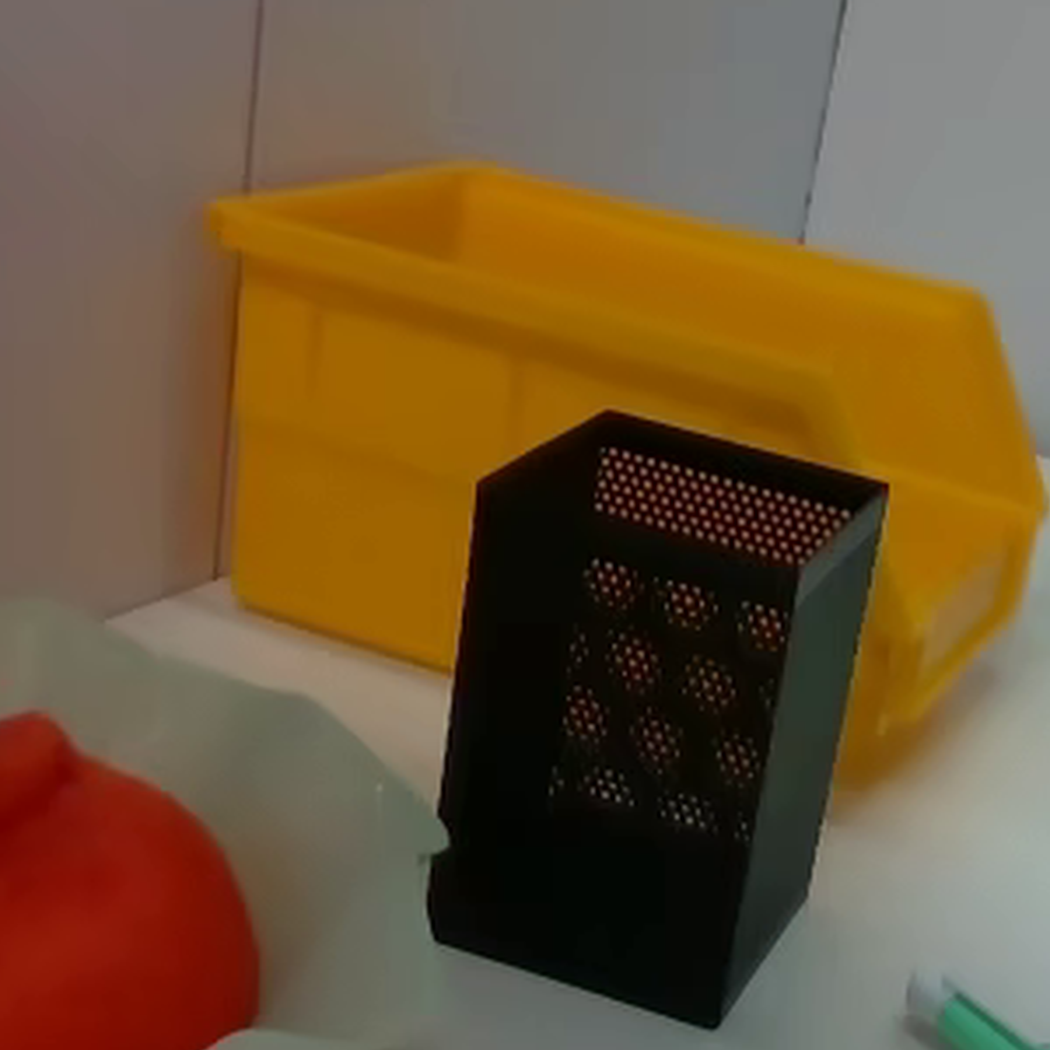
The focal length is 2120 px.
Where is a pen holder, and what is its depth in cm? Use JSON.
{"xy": [652, 722], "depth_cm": 44.7}
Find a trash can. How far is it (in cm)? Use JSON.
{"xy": [593, 379], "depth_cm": 55.9}
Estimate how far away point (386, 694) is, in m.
0.602
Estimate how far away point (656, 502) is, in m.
0.506
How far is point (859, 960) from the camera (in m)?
0.508
